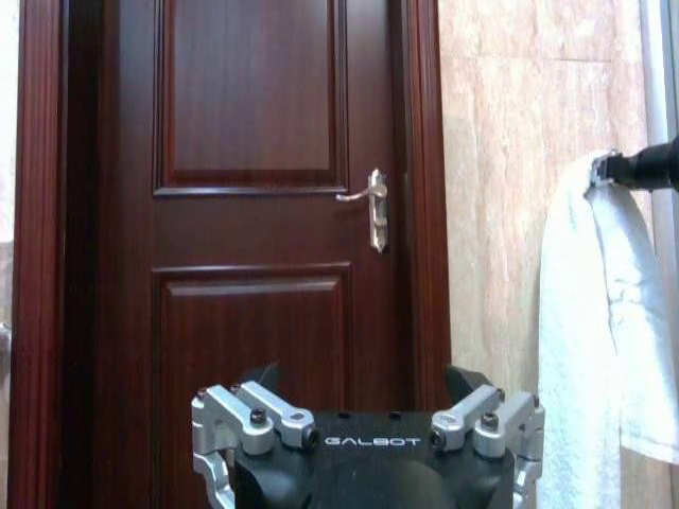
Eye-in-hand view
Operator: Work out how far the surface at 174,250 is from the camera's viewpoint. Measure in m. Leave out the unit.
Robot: 0.769
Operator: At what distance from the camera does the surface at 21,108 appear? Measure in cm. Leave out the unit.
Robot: 64.6
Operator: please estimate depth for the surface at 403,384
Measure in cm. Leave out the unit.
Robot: 77.0
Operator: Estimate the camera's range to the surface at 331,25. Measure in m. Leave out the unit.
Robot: 0.846
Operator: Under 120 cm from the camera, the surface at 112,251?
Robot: Yep
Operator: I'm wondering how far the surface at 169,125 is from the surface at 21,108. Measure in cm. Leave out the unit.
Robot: 25.0
